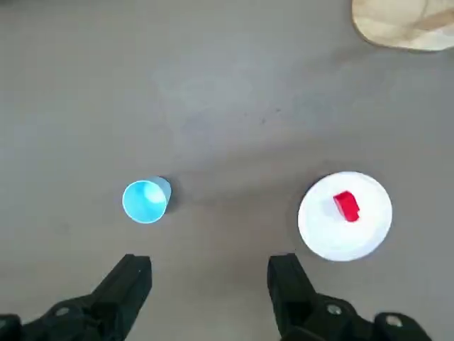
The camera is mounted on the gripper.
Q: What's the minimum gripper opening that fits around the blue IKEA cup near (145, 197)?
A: 8.3 centimetres
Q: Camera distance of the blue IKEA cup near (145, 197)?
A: The camera is 53.3 centimetres from the blue IKEA cup near (145, 197).
